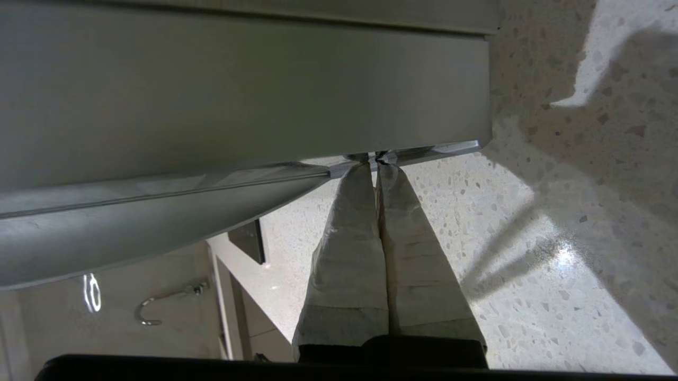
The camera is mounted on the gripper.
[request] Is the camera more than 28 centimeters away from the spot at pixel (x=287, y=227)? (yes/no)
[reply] yes
